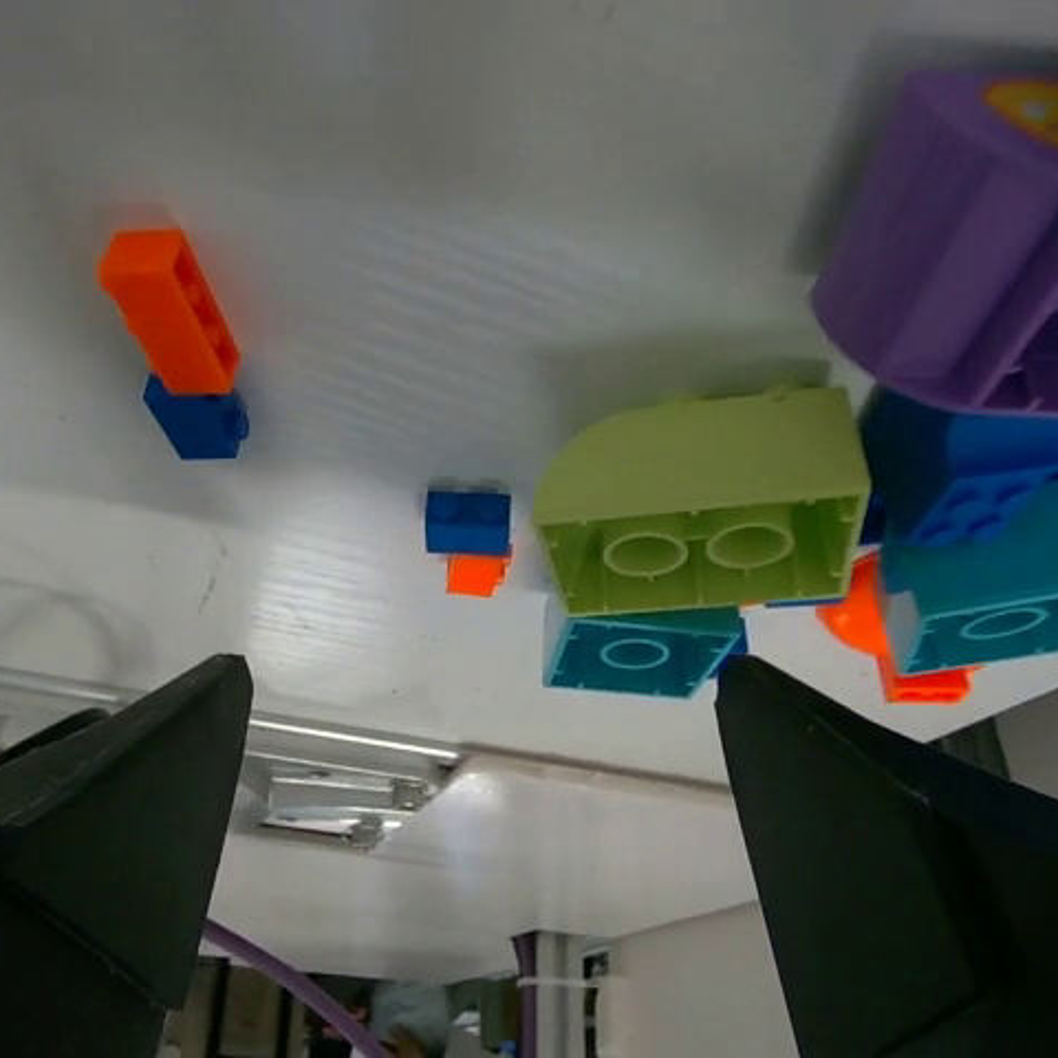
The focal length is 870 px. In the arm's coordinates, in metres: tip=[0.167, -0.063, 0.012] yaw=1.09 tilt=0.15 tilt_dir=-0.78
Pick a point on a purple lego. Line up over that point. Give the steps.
Purple lego: at (1006, 265)
Going straight down, the gripper lands at: (486, 546)
Offset right in the image ≈ 0.054 m
Offset up in the image ≈ 0.078 m
Image right, in the arm's axes = (cos(yaw), sin(yaw)) = (cos(1.09), sin(1.09)) = (0.462, 0.887)
Image up, in the arm's axes = (-sin(yaw), cos(yaw)) = (-0.887, 0.462)
Move = offset right × image right + offset up × image up = 0.054 × (0.462, 0.887) + 0.078 × (-0.887, 0.462) = (-0.044, 0.084) m
Target = tip + move = (0.167, -0.063) + (-0.044, 0.084) = (0.123, 0.021) m
Distance to move = √((-0.044)² + 0.084²) = 0.095 m
Lined up before the move (within 0.02 m)? 0.095 ≥ 0.02, so no
